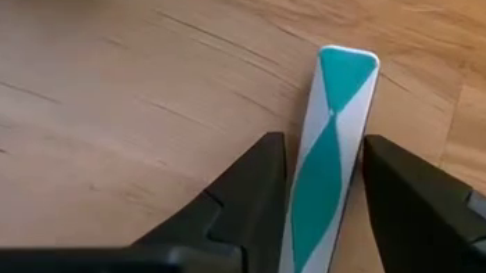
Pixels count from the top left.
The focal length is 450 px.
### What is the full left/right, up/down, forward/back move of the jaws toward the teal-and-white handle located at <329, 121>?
To get to the teal-and-white handle located at <329, 121>: 0.1 centimeters left, 0.9 centimeters up and 0.2 centimeters back.

